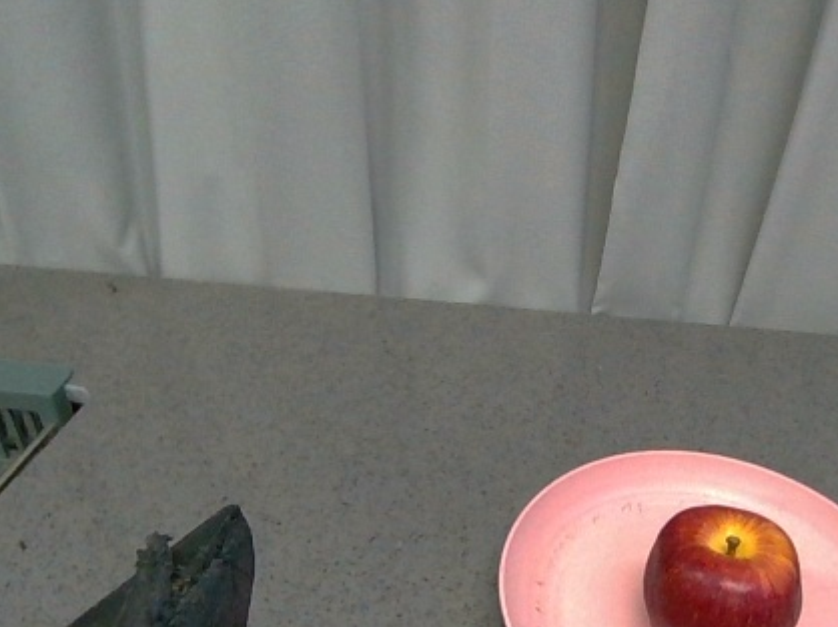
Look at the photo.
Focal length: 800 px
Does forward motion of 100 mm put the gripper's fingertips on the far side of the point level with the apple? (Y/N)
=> N.
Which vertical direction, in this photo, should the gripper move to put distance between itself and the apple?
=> Up.
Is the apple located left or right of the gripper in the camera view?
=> Right.
